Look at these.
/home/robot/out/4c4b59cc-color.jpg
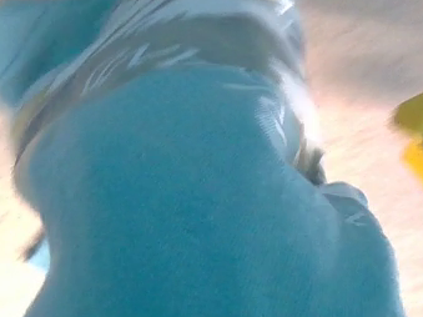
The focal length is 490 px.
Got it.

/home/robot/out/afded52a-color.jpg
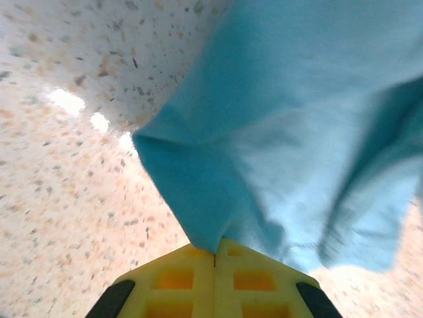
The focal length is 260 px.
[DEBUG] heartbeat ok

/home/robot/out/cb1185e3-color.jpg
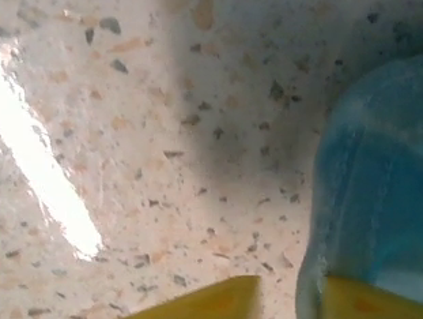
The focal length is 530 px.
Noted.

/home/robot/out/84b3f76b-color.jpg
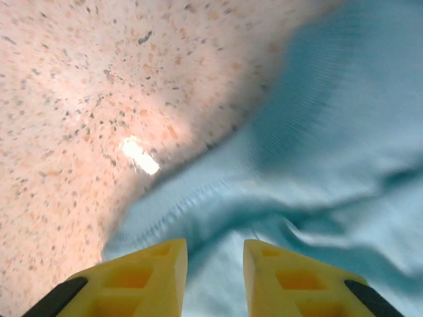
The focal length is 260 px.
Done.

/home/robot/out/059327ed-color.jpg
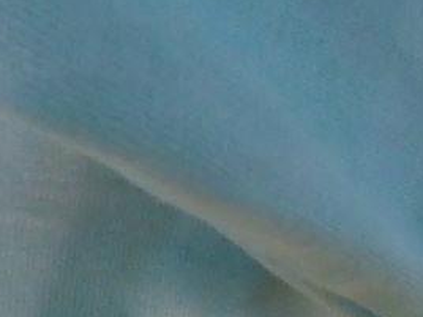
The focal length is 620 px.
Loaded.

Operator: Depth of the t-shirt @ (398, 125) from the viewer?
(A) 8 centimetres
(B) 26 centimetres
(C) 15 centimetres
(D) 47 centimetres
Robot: A
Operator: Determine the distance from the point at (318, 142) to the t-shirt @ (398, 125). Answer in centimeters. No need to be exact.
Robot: 1 centimetre.
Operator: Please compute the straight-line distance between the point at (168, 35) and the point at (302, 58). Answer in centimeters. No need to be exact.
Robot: 2 centimetres.
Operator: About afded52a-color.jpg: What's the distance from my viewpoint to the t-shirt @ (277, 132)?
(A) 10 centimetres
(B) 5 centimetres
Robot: A
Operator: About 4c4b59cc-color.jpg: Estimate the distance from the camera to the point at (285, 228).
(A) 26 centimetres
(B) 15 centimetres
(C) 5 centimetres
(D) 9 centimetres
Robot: D
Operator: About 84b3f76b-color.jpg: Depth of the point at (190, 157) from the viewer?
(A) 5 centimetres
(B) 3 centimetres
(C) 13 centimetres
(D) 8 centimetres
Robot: C
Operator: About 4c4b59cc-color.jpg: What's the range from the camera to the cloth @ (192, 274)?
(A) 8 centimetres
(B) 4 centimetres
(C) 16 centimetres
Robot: A
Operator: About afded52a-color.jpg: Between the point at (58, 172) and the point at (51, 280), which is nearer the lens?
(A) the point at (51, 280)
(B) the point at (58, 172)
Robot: B
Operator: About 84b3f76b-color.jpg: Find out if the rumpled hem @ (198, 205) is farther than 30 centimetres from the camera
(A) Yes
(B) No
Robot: B
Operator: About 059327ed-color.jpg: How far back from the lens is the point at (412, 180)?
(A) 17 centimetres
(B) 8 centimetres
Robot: B
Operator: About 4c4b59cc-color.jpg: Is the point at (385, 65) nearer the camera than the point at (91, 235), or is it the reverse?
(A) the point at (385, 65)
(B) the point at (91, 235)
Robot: B
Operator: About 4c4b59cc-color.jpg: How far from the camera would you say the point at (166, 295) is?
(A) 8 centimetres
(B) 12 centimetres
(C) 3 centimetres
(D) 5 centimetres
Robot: A
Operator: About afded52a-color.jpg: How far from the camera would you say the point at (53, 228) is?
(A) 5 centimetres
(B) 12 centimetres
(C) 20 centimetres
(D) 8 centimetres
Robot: B
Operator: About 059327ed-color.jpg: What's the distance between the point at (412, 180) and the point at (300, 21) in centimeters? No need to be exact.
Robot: 3 centimetres.
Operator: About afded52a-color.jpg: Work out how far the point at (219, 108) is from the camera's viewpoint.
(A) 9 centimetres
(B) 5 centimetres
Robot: A
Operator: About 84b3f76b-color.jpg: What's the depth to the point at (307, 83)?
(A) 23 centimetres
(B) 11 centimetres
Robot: B
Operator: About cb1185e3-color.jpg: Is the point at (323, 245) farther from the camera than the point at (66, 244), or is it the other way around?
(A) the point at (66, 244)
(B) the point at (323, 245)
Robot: A
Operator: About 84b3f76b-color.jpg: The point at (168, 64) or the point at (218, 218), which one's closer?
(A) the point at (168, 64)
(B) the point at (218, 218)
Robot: A
